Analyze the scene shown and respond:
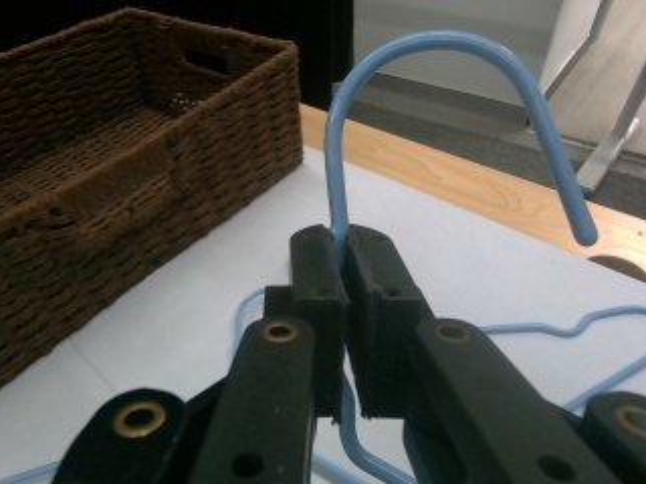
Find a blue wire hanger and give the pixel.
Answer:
(437, 43)

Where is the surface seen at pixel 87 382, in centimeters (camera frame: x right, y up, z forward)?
(-16.0, -9.6, 28.8)

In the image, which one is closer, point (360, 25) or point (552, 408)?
point (552, 408)

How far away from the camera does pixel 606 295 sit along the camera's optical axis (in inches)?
12.76

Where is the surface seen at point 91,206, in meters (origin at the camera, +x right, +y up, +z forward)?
(-0.152, 0.023, 0.278)

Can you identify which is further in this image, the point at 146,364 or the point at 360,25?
the point at 360,25

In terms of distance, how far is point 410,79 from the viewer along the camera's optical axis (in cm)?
181.3

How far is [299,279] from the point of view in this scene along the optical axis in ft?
0.274

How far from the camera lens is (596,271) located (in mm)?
340

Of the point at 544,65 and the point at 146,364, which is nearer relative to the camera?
the point at 146,364

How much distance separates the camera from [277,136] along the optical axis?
402 millimetres

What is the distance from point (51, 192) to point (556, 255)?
0.362m

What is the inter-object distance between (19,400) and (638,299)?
431mm

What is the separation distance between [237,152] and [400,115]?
5.049 feet

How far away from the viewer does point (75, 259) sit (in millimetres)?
292

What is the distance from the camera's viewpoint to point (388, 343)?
78 mm

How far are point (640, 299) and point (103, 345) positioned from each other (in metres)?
0.383

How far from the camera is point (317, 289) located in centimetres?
8.0
